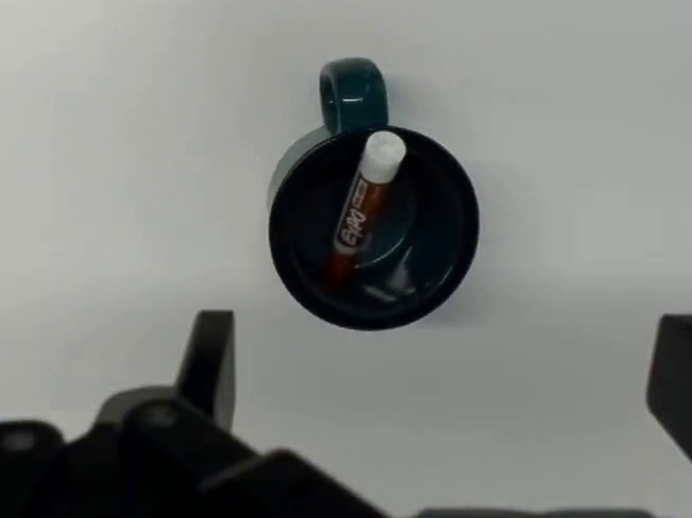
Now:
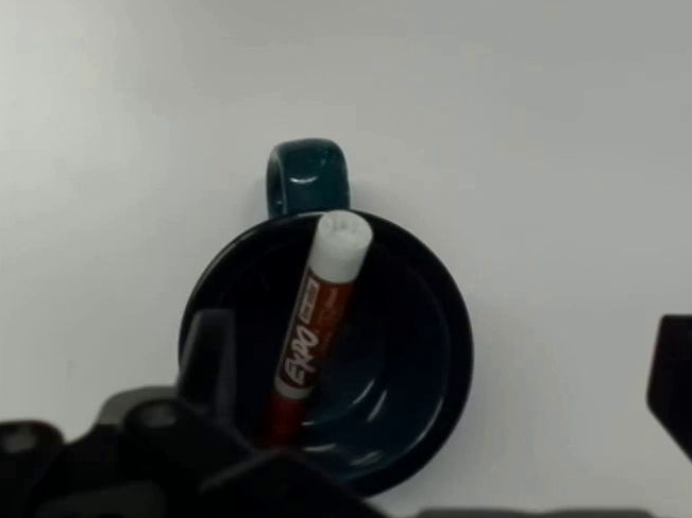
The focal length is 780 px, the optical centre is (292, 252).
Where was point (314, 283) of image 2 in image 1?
[363, 183]
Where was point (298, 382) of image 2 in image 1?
[351, 244]
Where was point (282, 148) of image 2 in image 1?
[332, 67]
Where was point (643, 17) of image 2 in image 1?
out of view
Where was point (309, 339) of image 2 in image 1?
[360, 217]
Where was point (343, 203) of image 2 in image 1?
[384, 118]
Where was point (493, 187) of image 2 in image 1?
[505, 74]
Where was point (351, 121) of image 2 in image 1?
[388, 24]
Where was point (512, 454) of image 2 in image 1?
[512, 283]
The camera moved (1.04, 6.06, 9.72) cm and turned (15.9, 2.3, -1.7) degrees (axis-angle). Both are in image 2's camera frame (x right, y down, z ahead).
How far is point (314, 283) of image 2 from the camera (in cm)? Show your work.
In image 1: (363, 183)
Lens distortion: small
Corrected for the turn = (363, 183) rotated by (-15.9, -2.3, 1.7) degrees = (331, 403)
Disparity in y = 403 − 283 = 120 px
Pixels from centre = 403 − 252 = 151 px
Depth = (focal length × move down − pixels from centre × move ahead) / disparity = (780 × 6.06 − 151 × 9.72) / 120 = (4726.8 − 1467.72) / 120 = 3259.08 / 120 = 27.2 cm
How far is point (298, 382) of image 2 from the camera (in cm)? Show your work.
In image 1: (351, 244)
Lens distortion: small
Corrected for the turn = (351, 244) rotated by (-15.9, -2.3, 1.7) degrees = (318, 467)
Disparity in y = 467 − 382 = 85 px
Pixels from centre = 467 − 252 = 215 px
Depth = (focal length × move down − pixels from centre × move ahead) / disparity = (780 × 6.06 − 215 × 9.72) / 85 = (4726.8 − 2089.8) / 85 = 2637 / 85 = 31.0 cm
